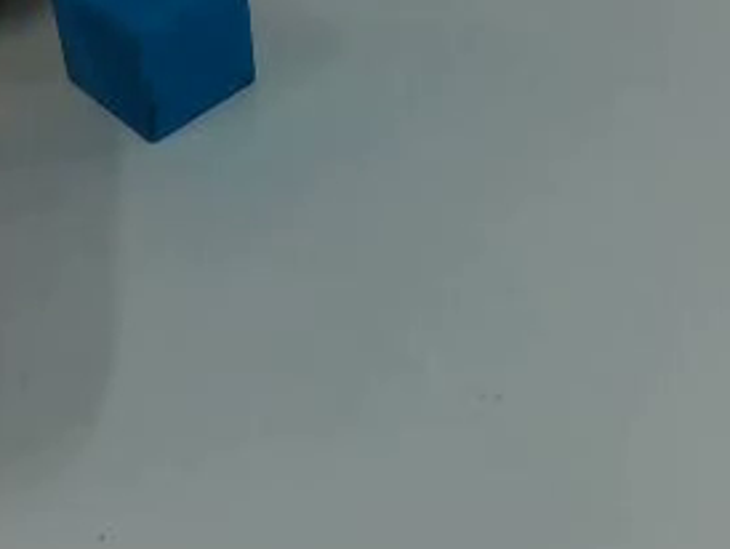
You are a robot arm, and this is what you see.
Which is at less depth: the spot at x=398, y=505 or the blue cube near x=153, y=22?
That's the spot at x=398, y=505.

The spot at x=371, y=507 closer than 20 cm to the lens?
no

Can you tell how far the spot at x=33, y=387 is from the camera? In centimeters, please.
I'd say 50.1 cm.

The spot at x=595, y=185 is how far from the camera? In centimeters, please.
I'd say 55.6 cm.

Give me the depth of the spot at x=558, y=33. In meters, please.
About 0.612 m.

